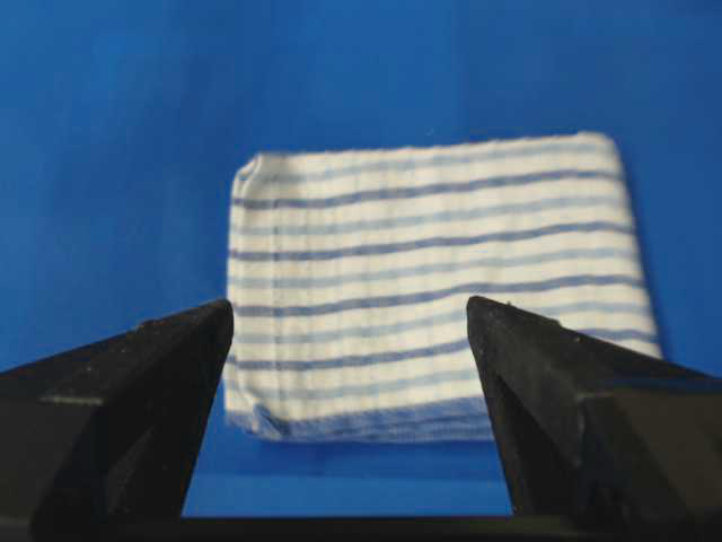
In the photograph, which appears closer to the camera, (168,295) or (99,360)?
(99,360)

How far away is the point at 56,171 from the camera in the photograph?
0.364 meters

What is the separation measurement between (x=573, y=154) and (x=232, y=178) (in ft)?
0.527

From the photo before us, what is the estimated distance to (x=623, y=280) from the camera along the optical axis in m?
0.308

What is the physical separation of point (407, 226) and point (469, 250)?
0.098ft

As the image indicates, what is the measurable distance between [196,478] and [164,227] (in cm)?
12.0

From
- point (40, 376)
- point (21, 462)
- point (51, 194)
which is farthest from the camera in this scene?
point (51, 194)

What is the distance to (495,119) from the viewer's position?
365 mm

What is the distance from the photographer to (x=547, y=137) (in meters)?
0.357

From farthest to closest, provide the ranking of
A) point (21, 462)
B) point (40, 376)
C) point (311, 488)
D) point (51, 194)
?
point (51, 194) → point (311, 488) → point (40, 376) → point (21, 462)

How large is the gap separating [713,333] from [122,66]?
1.051 ft

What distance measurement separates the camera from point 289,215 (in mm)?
333

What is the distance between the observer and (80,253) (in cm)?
34.2

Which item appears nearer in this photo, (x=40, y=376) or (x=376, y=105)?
(x=40, y=376)

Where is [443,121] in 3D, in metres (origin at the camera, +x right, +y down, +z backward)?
(0.044, -0.080, -0.365)

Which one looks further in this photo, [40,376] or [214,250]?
[214,250]

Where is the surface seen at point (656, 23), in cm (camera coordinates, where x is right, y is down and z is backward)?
(15.9, -13.7, -38.7)

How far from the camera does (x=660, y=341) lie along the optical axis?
307 mm

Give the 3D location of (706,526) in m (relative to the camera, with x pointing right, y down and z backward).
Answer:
(0.033, 0.023, -0.069)

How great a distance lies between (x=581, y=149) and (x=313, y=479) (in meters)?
0.188

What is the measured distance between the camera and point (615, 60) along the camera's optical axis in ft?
1.236

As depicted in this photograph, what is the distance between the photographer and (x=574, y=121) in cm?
36.1

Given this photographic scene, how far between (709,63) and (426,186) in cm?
16.6
